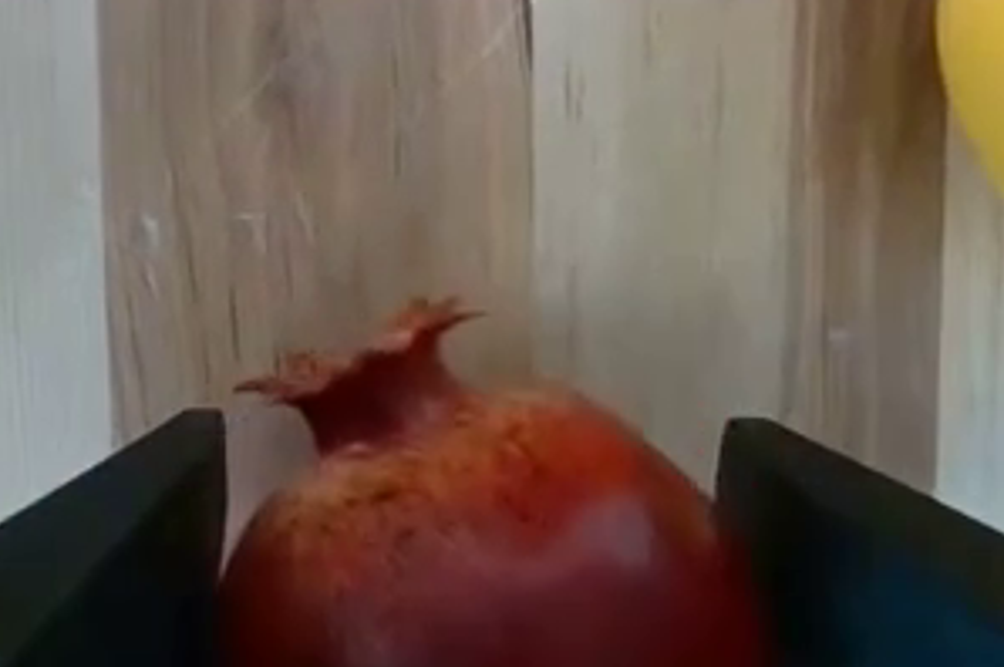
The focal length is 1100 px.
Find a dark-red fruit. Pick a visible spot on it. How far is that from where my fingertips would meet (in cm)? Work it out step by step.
Where the fingertips would meet: pixel (481, 485), depth ~ 11.0 cm
Dark-red fruit: pixel (483, 624), depth ~ 7.5 cm
Ahead = object depth - fingertip depth = 7.5 - 11.0 = -3.5 cm
Right of the fingertips ~ -0.3 cm
Down from the fingertips ~ 0.4 cm
Total distance = sqrt(ahead**2 + right**2 + down**2) = sqrt((-3.5)**2 + (-0.3)**2 + 0.4**2) = 3.5 cm
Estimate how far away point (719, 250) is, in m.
0.114
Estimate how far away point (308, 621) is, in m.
0.078
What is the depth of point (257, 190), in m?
0.112
